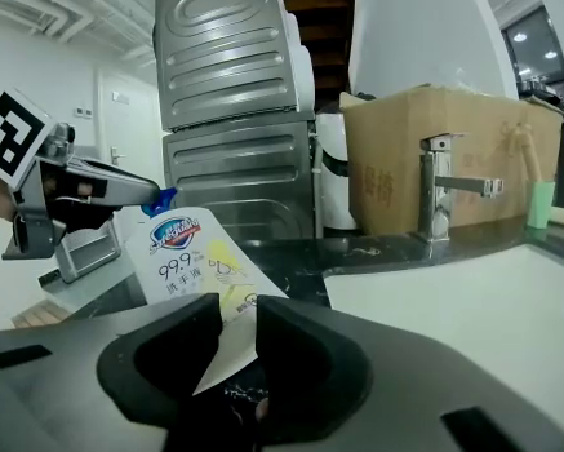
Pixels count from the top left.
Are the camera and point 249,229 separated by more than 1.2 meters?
No
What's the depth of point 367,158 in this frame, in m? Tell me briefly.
The camera is separated from point 367,158 by 0.583 meters.
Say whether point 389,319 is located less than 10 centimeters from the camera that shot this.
No
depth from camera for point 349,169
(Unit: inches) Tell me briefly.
The estimated depth of point 349,169 from the camera is 32.2 inches.
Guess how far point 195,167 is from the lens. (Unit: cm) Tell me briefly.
In this image, the depth of point 195,167 is roughly 58.7 centimeters.
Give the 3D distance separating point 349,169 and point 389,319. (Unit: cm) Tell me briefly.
The real-world distance between point 349,169 and point 389,319 is approximately 72.1 centimeters.
